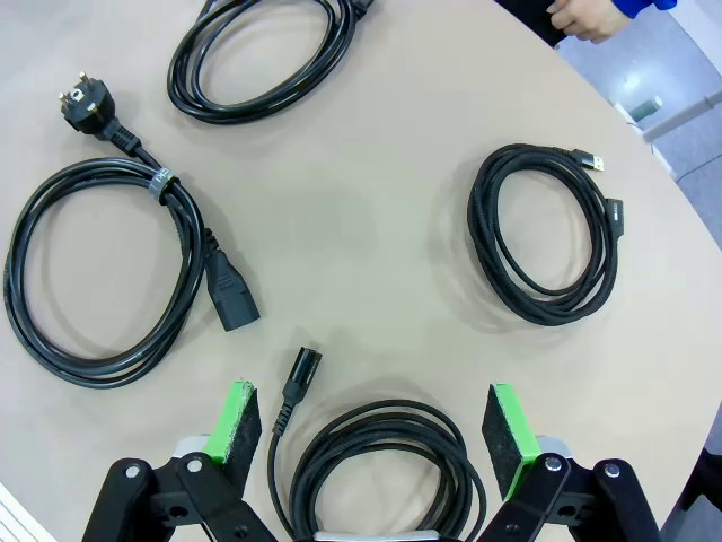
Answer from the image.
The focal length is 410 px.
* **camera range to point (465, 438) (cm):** 26
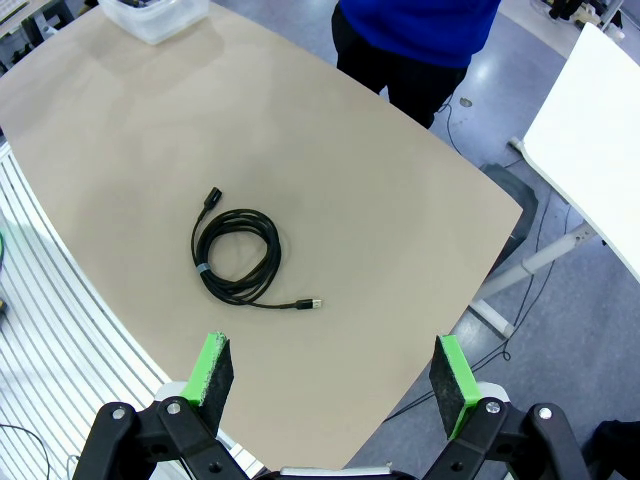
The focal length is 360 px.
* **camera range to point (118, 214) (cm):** 52
